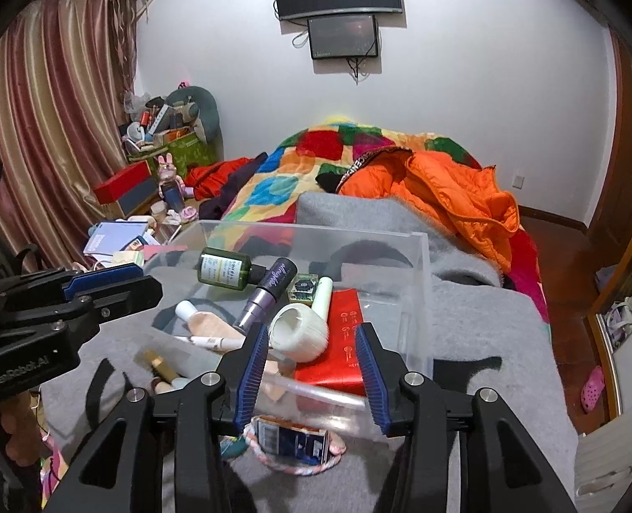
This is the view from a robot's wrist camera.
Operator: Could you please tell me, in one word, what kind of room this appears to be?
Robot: Bedroom
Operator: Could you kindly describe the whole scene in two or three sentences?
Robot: A clear plastic container holding assorted bottles, tubes and other small items sits on grey fabric, with black and blue gripper parts in the foreground. Behind it are a colourful patchwork cover and a bright orange jacket. Striped curtains and a cluttered pile of belongings are on the left, and a dark screen is mounted on the pale wall.
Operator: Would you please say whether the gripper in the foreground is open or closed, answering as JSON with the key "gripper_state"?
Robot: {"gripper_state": "open"}
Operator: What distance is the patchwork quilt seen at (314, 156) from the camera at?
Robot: 30.0 in
